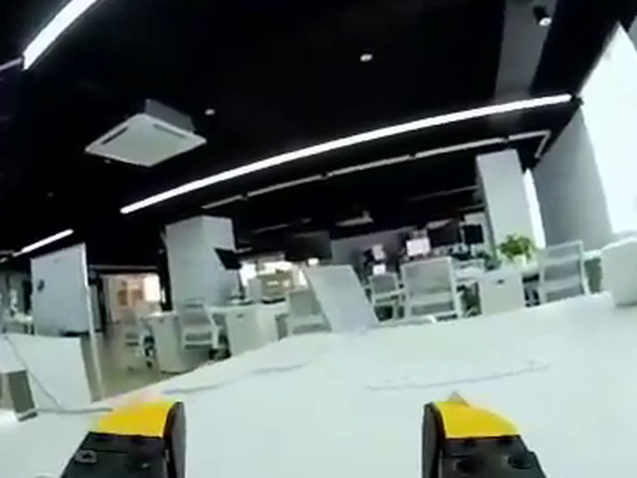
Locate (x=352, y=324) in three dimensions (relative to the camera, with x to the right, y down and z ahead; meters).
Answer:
(0.147, 0.370, 1.544)

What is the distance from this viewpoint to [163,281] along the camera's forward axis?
15.848 ft

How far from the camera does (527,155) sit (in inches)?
206.47

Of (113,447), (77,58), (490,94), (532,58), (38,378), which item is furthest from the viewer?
(490,94)

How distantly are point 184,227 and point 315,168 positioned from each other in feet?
6.72

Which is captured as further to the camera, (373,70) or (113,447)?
(373,70)

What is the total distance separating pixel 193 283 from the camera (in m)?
4.79

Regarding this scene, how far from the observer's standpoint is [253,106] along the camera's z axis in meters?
3.40

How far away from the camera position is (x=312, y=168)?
16.219 ft

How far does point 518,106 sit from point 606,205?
5.292ft

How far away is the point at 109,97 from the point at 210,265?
109.43 inches

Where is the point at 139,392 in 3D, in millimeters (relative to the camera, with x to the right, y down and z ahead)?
(-343, 297, 599)

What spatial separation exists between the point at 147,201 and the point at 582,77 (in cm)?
580.4

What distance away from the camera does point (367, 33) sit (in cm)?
254.2

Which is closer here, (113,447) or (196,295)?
(113,447)

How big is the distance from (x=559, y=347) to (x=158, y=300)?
505.3cm

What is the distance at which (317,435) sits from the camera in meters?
0.37

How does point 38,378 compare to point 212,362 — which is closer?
point 38,378

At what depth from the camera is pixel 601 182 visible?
3.41 metres

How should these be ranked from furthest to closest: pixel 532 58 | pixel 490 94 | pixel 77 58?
pixel 490 94 > pixel 532 58 > pixel 77 58

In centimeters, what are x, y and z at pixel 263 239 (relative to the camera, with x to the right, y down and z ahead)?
(-79.0, 1.3, 526.6)

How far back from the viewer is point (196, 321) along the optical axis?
387.0 centimetres

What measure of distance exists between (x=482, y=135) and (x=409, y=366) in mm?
5018
